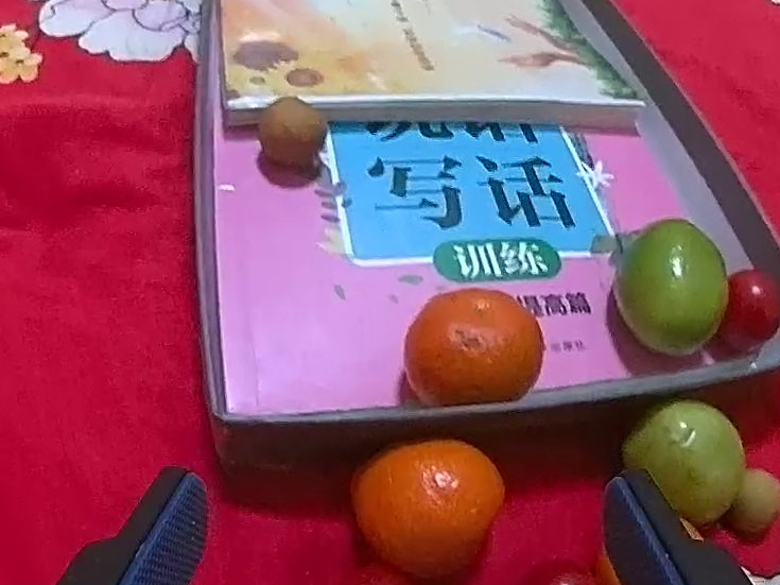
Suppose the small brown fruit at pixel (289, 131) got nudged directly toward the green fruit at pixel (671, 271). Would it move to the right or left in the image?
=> Right
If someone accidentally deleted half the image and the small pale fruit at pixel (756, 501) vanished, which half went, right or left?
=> Right
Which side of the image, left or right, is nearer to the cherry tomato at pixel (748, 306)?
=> Right
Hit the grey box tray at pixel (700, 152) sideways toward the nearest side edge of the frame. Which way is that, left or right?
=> Right
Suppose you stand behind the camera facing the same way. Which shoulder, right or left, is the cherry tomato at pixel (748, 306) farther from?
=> Left
